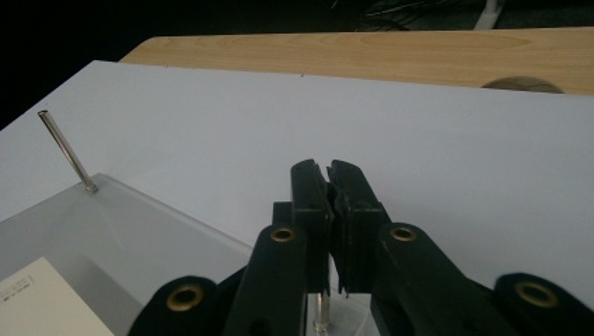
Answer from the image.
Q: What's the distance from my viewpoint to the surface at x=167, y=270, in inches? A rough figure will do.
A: I'd estimate 7 inches.
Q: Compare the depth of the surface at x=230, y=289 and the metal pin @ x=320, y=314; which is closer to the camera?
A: The surface at x=230, y=289 sits closer.
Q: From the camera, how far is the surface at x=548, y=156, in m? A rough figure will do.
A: 0.15 metres, roughly.
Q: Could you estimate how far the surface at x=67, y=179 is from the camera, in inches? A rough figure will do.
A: It's about 11 inches away.
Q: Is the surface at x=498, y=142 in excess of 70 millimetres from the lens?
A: yes
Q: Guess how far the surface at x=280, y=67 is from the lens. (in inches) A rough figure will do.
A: Somewhere near 13 inches.
